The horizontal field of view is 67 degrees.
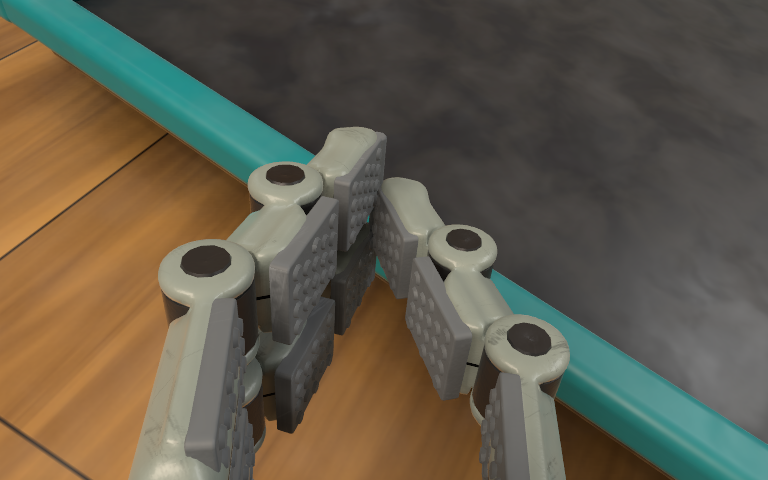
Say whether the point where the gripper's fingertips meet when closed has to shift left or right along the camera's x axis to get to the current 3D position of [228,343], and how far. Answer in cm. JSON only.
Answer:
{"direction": "left", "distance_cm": 1.9}

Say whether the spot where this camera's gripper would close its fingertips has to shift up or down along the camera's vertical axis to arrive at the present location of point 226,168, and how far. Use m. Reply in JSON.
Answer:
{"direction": "up", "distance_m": 0.032}

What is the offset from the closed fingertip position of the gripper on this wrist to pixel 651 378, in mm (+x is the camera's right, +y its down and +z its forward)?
(110, 60, 86)

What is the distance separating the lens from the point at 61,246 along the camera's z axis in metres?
0.32

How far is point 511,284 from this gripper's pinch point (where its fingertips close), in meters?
0.12

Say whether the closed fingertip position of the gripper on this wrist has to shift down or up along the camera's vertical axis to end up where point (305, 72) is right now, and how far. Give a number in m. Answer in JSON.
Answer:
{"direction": "up", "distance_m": 0.100}

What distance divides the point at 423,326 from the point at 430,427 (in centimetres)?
18.0

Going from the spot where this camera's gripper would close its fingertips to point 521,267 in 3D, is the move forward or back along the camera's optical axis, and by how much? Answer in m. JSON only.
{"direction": "forward", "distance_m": 0.140}

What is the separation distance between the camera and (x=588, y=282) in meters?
0.29

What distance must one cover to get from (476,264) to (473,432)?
0.19m

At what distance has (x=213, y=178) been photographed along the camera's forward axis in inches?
14.38

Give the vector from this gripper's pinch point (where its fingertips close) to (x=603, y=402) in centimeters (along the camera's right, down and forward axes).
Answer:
(8.9, 6.9, 8.2)

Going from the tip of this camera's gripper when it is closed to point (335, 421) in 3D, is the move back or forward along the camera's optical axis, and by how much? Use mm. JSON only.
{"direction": "forward", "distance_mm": 132}

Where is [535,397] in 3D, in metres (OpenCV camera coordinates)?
(0.024, 0.025, 0.093)

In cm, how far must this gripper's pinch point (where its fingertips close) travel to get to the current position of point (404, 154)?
18.6

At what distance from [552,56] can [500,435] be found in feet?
1.24

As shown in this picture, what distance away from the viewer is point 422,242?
0.418 feet

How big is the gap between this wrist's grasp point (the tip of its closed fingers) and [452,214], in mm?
161

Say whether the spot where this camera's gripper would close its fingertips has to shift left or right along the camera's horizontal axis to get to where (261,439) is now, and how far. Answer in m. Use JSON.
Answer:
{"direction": "left", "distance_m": 0.022}

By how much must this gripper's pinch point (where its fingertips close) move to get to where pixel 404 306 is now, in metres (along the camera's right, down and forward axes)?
(0.014, 0.042, 0.179)
